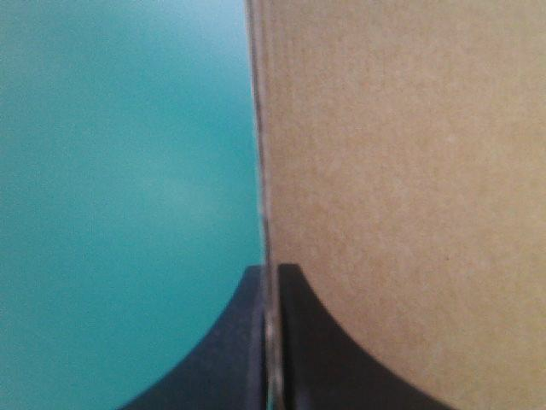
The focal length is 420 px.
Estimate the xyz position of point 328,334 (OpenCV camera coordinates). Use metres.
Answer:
(0.011, 0.029, 0.081)

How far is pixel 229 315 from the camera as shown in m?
0.09

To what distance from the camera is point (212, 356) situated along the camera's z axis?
0.07 metres

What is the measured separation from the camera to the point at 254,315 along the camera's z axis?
8.8 centimetres

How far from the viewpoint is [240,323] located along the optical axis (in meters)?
0.09

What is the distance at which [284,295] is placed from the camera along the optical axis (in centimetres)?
9.7

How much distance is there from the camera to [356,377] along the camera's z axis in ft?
0.22

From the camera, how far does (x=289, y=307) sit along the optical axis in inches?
3.59

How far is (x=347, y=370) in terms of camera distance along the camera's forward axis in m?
0.07

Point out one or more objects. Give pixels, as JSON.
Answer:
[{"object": "board", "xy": [401, 171]}]
